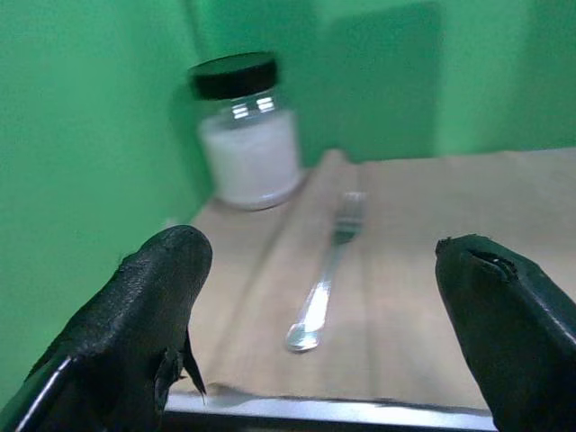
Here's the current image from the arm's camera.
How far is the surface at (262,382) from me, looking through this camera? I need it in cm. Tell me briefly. Relative to the camera, the surface at (262,382) sits at a depth of 24.1 centimeters.
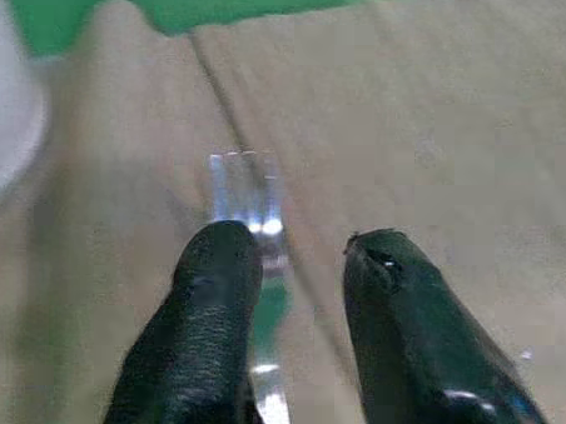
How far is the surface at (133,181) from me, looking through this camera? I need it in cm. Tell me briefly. Relative to the camera, the surface at (133,181) sits at a depth of 18.9 centimeters.
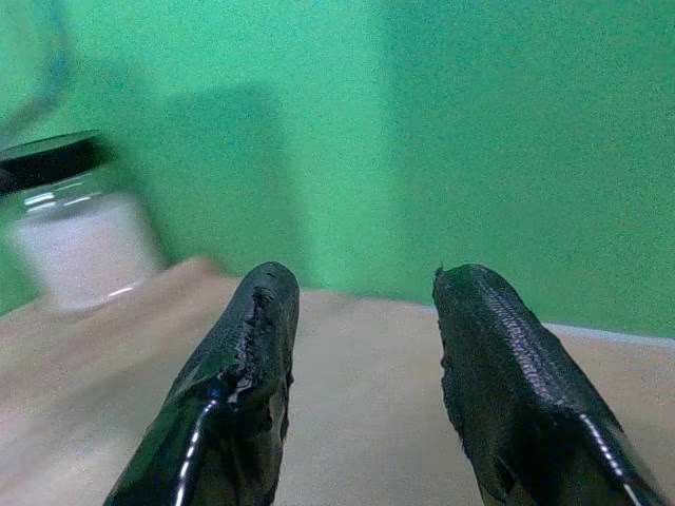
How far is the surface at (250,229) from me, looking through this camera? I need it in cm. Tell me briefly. Relative to the camera, the surface at (250,229) sits at a depth of 39.0 centimeters.
